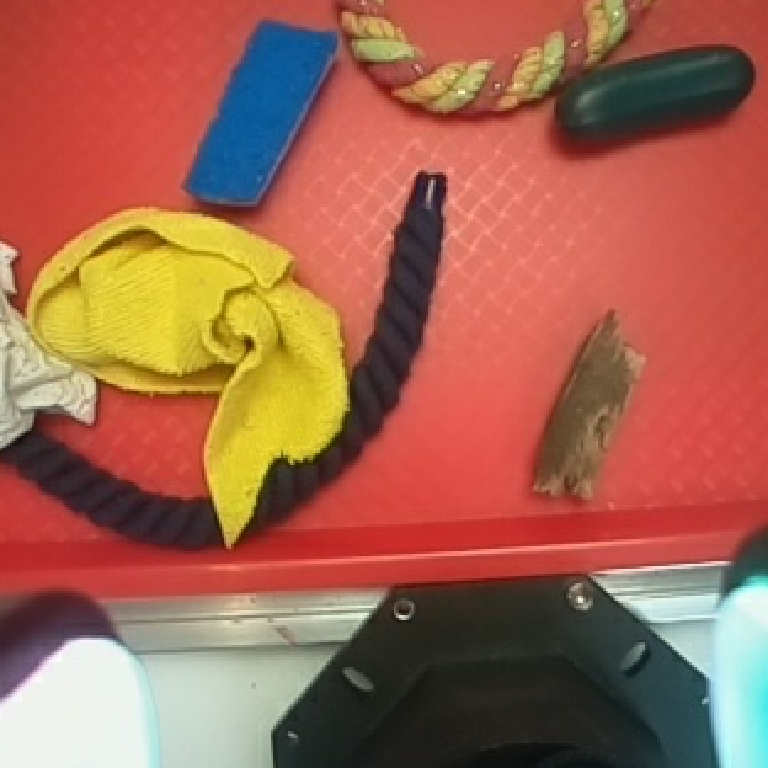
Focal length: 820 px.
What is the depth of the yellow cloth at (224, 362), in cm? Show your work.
Actual size ~ 10.6 cm
Endpoints: (97, 225), (313, 458)
Apparent size = sqrt((313 - 97)**2 + (458 - 225)**2) = 318 px
Depth = focal length * actual size / apparent size = 820 * 10.6 / 318 = 27.3 cm
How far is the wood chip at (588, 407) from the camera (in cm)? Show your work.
Actual size ~ 2.2 cm
Endpoints: (559, 396), (620, 420)
Apparent size = sqrt((620 - 559)**2 + (420 - 396)**2) = 66 px
Depth = focal length * actual size / apparent size = 820 * 2.2 / 66 = 27.3 cm
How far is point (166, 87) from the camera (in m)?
0.299
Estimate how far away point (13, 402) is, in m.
0.277
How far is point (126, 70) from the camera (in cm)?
29.9
